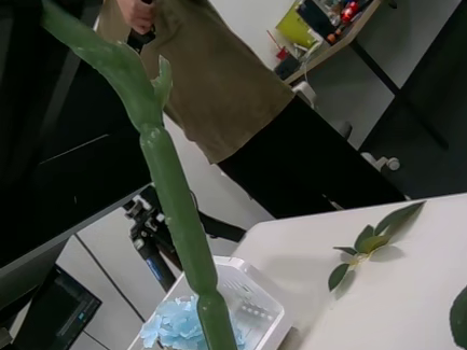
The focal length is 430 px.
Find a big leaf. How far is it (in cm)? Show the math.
Pixel: (393, 222)
Edge pixels: (380, 234), (413, 203)
Size in pixels = √((413 − 380)² + (234 − 203)²) = 45 px
Real size ≈ 5.8 cm
Depth = focal length × real size ÷ size in pixels = 430 × 5.8 ÷ 45 = 55.4 cm
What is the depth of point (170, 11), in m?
1.197
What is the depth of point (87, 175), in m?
0.122
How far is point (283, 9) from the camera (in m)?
2.505
